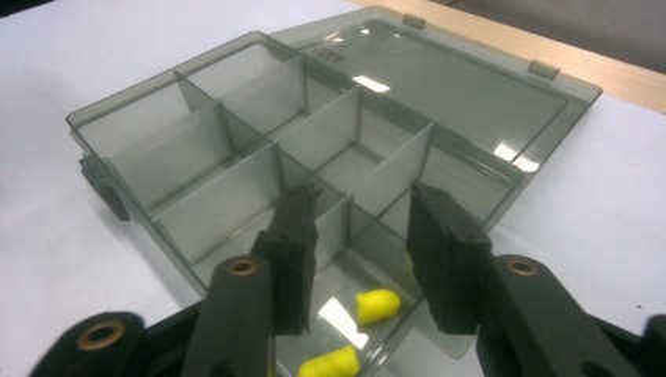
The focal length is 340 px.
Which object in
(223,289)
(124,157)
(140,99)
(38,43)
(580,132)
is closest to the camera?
(223,289)

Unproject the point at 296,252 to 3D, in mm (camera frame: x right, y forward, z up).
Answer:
(-8, 72, -13)

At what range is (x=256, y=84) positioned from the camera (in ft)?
0.657

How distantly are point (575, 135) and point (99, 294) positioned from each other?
291 millimetres

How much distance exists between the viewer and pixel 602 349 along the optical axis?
0.048 m

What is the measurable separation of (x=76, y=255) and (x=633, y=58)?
2.020m

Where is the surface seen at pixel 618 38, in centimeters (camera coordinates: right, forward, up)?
(132.8, 157.2, 70.4)

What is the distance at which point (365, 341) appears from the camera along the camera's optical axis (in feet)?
0.481

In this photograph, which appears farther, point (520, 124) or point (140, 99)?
point (520, 124)

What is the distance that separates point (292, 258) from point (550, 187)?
0.183 meters

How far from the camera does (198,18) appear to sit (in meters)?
0.341

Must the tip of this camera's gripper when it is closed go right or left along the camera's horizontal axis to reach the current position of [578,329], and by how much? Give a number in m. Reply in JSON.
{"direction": "right", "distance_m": 0.029}

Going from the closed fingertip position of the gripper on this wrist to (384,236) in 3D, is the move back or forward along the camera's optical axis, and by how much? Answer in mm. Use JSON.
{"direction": "forward", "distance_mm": 25}

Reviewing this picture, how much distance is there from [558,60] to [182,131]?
1.087ft

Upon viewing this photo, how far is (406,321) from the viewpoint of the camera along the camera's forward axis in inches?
4.32

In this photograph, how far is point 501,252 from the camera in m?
0.171

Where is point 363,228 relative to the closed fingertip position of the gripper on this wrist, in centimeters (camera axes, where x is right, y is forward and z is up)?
(0.5, 3.5, -0.8)

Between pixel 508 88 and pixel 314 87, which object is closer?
pixel 314 87

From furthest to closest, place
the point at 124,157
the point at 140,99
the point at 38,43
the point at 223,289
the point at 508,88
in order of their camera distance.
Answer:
1. the point at 38,43
2. the point at 508,88
3. the point at 140,99
4. the point at 124,157
5. the point at 223,289

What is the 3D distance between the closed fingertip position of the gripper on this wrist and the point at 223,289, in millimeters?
59

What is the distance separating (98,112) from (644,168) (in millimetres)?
318

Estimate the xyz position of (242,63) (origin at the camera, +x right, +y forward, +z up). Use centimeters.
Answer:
(-6.2, 23.5, 8.8)

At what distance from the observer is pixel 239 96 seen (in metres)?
0.195

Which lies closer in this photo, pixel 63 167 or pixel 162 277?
pixel 162 277

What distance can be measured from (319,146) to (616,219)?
16.5cm

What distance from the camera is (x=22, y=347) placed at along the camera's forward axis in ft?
0.492

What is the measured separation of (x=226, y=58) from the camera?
22.7 centimetres
